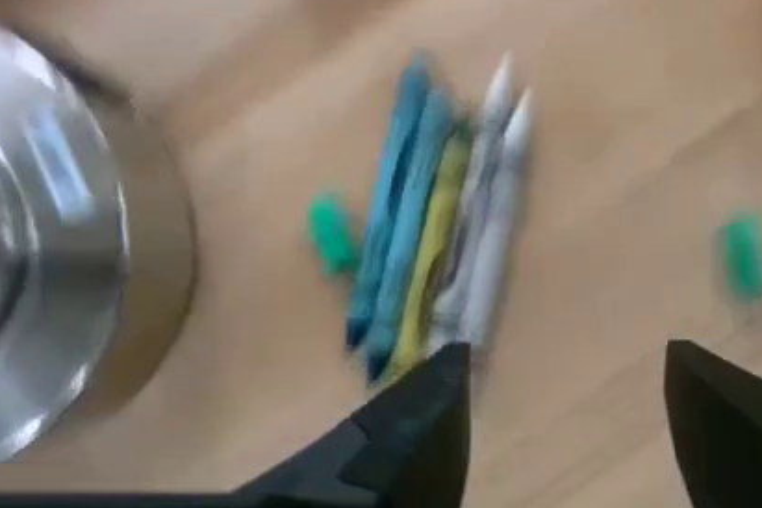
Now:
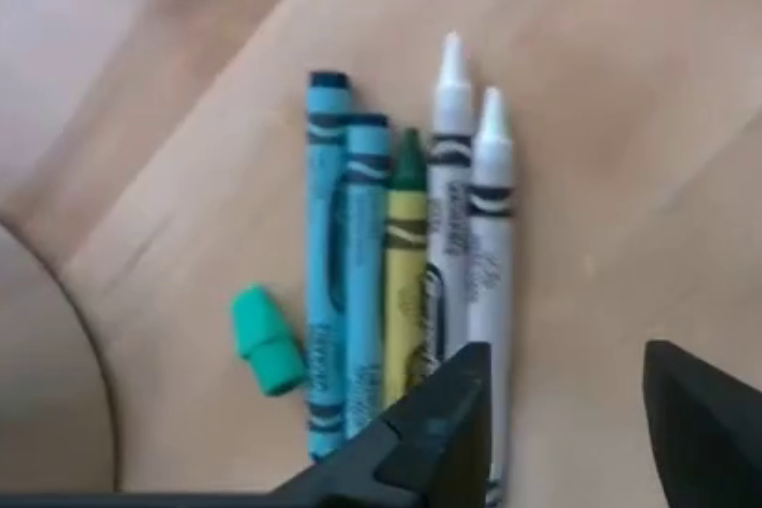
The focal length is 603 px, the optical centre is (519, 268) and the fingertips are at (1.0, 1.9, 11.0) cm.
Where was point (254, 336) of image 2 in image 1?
[327, 226]
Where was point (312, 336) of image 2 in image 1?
[369, 233]
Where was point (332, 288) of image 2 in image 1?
[391, 203]
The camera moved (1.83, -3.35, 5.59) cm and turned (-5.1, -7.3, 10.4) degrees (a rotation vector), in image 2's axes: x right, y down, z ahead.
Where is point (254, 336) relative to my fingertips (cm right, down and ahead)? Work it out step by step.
Match in image 1: (327, 226)
Lens distortion: small
Corrected for the turn = (327, 226) rotated by (5.1, 7.3, -10.4) degrees = (398, 202)
Parallax in x = 398 - 254 = 144 px
Pixels from centre = 398 - 519 = -121 px
Depth = (focal length * move right - pixels from centre * move ahead) / parallax = (603 * 1.83 - (-121) * 5.59) / 144 = (1103.49 - (-676.39)) / 144 = 1779.88 / 144 = 12.4 cm
Right of the camera = (x - centre x) * depth / focal length = (254 - 519) * 12.4 / 603 = -5.4 cm
Down from the camera = (y - centre y) * depth / focal length = (336 - 268) * 12.4 / 603 = 1.4 cm
Offset = (right, down, depth) - fingertips = (-5.4, 1.4, 12.4) - (1.0, 1.9, 11.0) = (-6.4, -0.5, 1.4) cm
Between the fingers? no
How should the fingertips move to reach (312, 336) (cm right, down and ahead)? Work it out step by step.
Match in image 1: (369, 233)
Lens distortion: small
Corrected for the turn = (369, 233) rotated by (5.1, 7.3, -10.4) degrees = (439, 201)
Parallax in y = 201 - 336 = -135 px
Pixels from centre = 201 - 268 = -67 px
Depth = (focal length * move down - pixels from centre * move ahead) / parallax = (603 * (-3.35) - (-67) * 5.59) / (-135) = (-2020.05 - (-374.53)) / (-135) = -1645.52 / (-135) = 12.2 cm
Right of the camera = (x - centre x) * depth / focal length = (312 - 519) * 12.2 / 603 = -4.2 cm
Down from the camera = (y - centre y) * depth / focal length = (336 - 268) * 12.2 / 603 = 1.4 cm
Offset = (right, down, depth) - fingertips = (-4.2, 1.4, 12.2) - (1.0, 1.9, 11.0) = (-5.2, -0.5, 1.2) cm
Between the fingers? no
